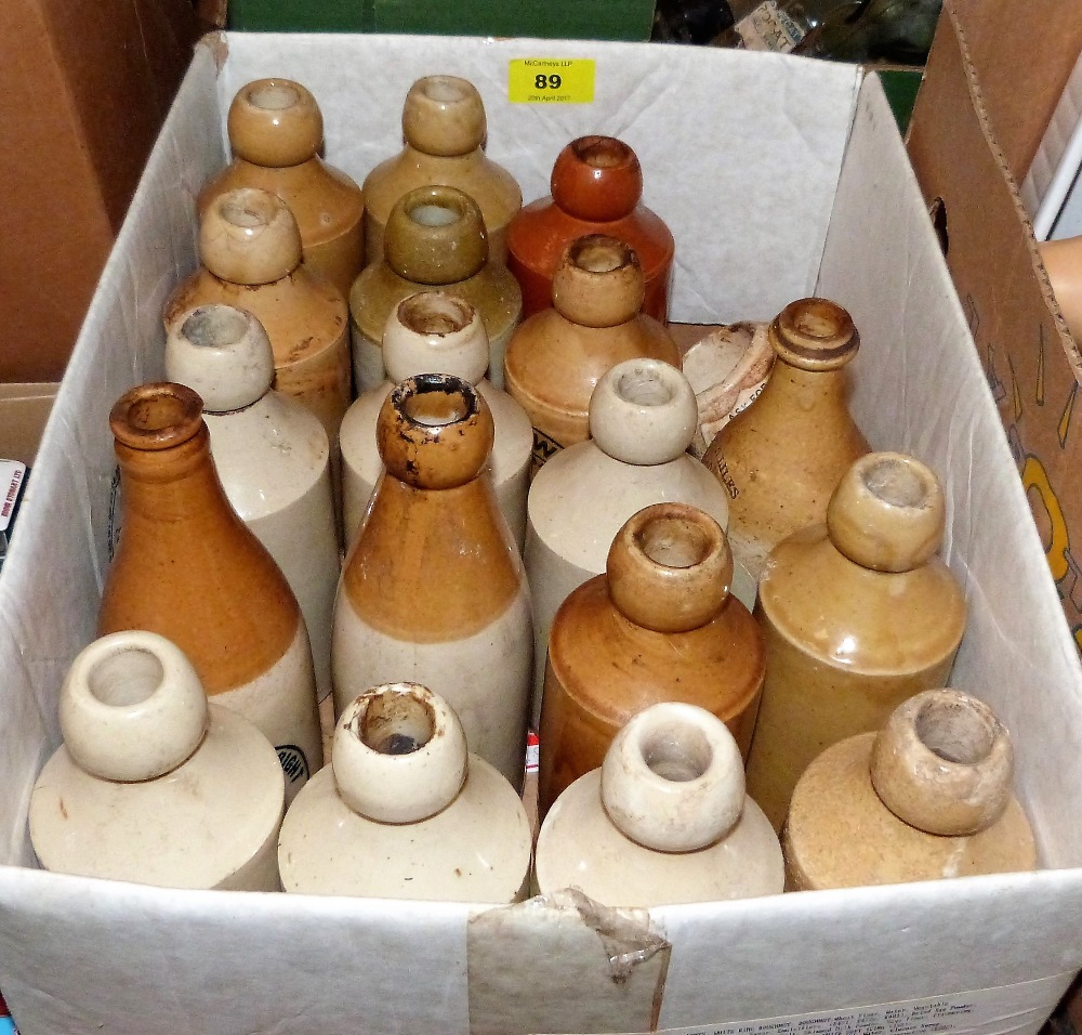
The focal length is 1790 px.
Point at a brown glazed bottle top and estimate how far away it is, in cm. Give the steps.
Location: (944, 763)
Edges: (905, 702), (984, 829)
Apparent size = √((984 − 905)² + (829 − 702)²) = 150 px
Real size ≈ 4.4 cm
Depth = focal length × real size ÷ apparent size = 1790 × 4.4 ÷ 150 = 52.5 cm
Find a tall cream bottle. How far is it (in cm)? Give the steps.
Location: (438, 575)
Edges: (416, 377), (516, 789)
Apparent size = √((516 − 416)² + (789 − 377)²) = 424 px
Real size ≈ 13.9 cm
Depth = focal length × real size ÷ apparent size = 1790 × 13.9 ÷ 424 = 58.7 cm
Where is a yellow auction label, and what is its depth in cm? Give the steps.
Location: (551, 80)
Edges: (507, 81), (593, 79)
Apparent size = √((593 − 507)² + (81 − 79)²) = 86 px
Real size ≈ 3.9 cm
Depth = focal length × real size ÷ apparent size = 1790 × 3.9 ÷ 86 = 81.2 cm
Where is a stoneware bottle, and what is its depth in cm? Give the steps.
Location: (208, 577)
Edges: (123, 395), (302, 785)
Apparent size = √((302 − 123)² + (785 − 395)²) = 429 px
Real size ≈ 13.8 cm
Depth = focal length × real size ÷ apparent size = 1790 × 13.8 ÷ 429 = 57.6 cm
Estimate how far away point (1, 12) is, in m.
0.672
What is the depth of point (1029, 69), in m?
0.722
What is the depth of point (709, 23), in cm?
105.7
